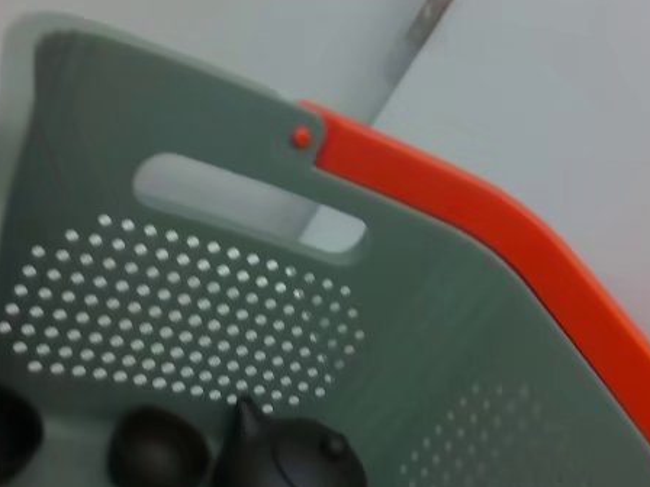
the small dark cup at (155, 457) depth from viewpoint: 0.413 meters.
the surface at (601, 118) depth (from camera): 0.489 meters.
the surface at (628, 160) vs the surface at (199, 305) farther: The surface at (628, 160).
